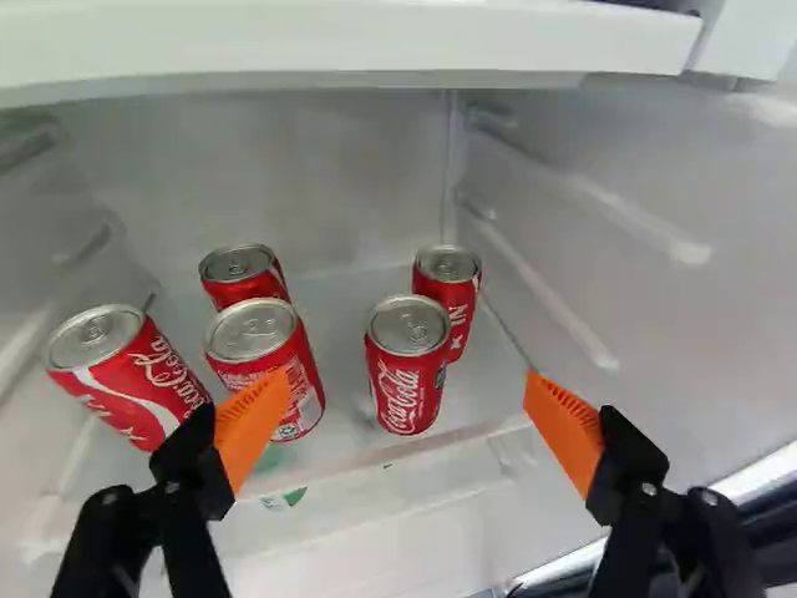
**How far does the fridge lie from the point of view of this shot?
a. 7 in b. 22 in c. 12 in d. 4 in**
a

**How far back from the lens is the red soda can at pixel column 407, row 333?
a. 14 in b. 7 in**
b

**What's the grasp width for the red soda can at pixel column 407, row 333?
a. 2 in b. 4 in c. 1 in d. 8 in**
a

**Please estimate how far the red soda can at pixel column 407, row 333 lies from the fridge at pixel column 602, row 146.
a. 6 in b. 14 in c. 9 in**
a

